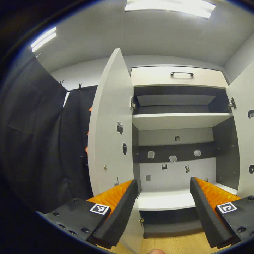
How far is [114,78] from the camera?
275 mm

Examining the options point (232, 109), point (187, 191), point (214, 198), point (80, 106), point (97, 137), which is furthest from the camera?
point (80, 106)

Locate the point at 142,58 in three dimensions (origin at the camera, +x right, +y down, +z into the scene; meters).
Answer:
(0.162, -1.401, 1.689)

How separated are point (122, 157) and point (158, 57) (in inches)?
80.82

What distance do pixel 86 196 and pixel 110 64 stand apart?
3.555ft

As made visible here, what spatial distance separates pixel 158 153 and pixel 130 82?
1.577ft

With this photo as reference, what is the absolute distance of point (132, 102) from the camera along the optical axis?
1.542 feet

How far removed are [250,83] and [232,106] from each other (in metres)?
0.17

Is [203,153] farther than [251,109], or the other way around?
[203,153]

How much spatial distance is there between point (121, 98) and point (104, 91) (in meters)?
0.11

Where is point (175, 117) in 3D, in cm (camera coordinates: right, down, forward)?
(19.4, -4.6, 42.7)

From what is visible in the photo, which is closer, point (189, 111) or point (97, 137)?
point (97, 137)

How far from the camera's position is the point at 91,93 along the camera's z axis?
1.03 m

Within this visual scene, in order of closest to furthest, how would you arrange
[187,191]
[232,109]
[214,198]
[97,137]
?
[214,198] → [97,137] → [232,109] → [187,191]

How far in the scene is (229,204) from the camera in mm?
37

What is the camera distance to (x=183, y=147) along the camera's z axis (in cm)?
61.2

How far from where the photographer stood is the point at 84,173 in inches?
33.48

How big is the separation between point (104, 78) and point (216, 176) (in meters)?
0.83

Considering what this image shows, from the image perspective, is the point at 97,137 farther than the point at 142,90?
No

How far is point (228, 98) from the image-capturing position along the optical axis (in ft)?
1.14

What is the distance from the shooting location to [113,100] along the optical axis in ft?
0.91

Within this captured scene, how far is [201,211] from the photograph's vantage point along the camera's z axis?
5.5 cm

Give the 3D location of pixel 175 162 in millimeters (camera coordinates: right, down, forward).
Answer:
(287, 257, 614)
